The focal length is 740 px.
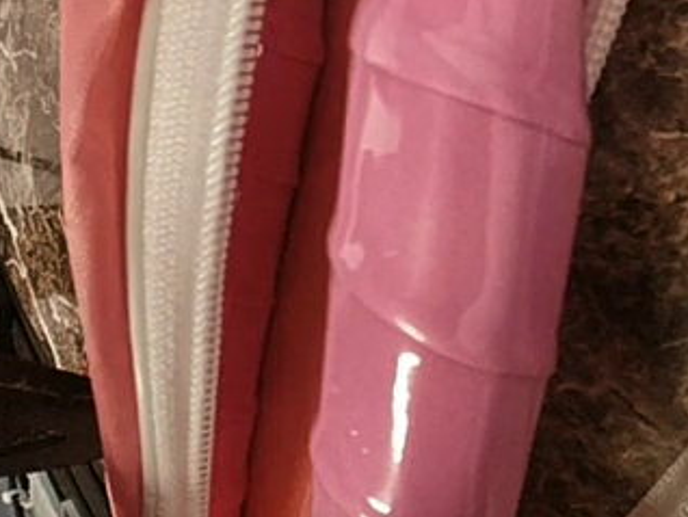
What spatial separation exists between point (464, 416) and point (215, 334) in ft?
0.124

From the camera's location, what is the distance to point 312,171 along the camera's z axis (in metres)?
0.109

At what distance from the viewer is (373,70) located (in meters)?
0.070

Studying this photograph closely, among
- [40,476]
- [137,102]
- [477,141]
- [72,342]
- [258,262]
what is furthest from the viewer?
[40,476]

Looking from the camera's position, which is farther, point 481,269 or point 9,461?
point 9,461

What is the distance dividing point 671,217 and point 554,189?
0.024 metres

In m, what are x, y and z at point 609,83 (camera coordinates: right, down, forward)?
(0.033, -0.022, 0.087)

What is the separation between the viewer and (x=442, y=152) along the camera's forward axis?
0.219 ft

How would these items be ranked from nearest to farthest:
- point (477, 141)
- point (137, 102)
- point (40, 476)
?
1. point (477, 141)
2. point (137, 102)
3. point (40, 476)

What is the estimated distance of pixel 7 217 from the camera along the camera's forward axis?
35.6cm

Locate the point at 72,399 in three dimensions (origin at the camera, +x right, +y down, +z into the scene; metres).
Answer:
(-0.048, 0.025, 0.124)

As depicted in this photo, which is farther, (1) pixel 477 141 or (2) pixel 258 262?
(2) pixel 258 262

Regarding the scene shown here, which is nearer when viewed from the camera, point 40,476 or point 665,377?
point 665,377

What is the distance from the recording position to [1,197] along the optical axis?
0.366 metres

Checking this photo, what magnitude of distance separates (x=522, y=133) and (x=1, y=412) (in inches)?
4.00

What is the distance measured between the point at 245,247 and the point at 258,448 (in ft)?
0.118

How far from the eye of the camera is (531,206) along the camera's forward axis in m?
0.068

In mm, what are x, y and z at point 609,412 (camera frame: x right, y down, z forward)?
(35, 21, 93)

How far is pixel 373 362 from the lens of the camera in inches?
2.92

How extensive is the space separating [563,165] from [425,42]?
0.69 inches

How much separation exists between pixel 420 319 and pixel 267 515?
70 mm

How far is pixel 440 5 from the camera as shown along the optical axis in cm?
6.5

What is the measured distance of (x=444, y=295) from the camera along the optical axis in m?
0.069
